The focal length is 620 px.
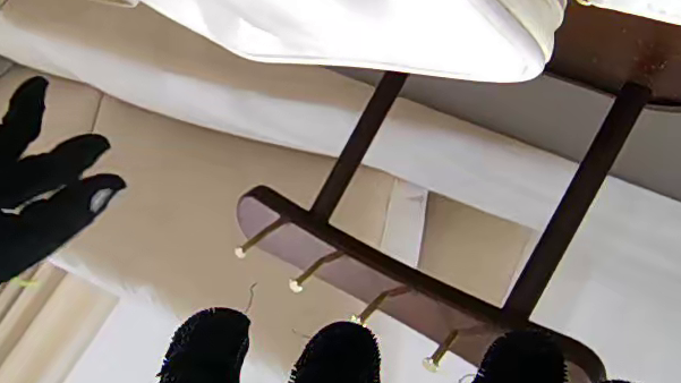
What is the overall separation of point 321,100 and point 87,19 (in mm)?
327

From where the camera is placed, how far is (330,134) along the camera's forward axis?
635 millimetres

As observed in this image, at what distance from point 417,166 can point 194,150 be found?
24.4 cm

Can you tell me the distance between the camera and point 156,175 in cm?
67.4

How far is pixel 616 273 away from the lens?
54.8cm

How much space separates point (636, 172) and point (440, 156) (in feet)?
0.52

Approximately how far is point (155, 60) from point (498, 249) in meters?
0.41

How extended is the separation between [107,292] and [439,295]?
1.419 ft

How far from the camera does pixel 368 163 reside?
2.006 feet

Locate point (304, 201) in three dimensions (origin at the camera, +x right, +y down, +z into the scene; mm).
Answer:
(-38, 10, 622)

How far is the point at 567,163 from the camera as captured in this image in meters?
0.58

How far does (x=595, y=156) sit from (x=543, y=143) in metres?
0.22

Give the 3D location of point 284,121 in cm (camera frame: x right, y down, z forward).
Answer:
(-6.0, -7.2, 64.5)

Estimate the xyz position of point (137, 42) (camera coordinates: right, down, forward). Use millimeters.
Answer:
(-236, -173, 698)

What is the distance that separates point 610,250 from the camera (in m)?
0.55

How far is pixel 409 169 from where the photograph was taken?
0.60 metres

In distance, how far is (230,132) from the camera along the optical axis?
671 millimetres

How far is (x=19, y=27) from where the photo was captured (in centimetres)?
75.4
